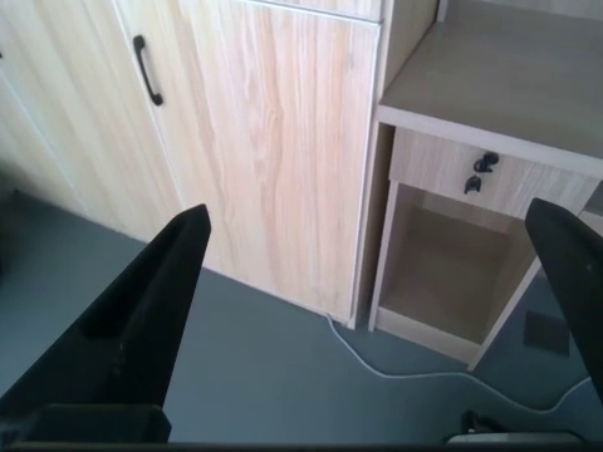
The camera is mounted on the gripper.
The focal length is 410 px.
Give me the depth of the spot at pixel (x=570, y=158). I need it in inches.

20.6in.

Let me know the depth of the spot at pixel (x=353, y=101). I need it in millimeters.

612mm.

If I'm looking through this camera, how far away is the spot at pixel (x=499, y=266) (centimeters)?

105.3cm.

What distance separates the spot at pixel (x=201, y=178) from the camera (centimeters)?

89.1cm.

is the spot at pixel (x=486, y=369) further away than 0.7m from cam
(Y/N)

Y.

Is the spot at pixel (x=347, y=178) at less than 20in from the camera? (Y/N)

N.

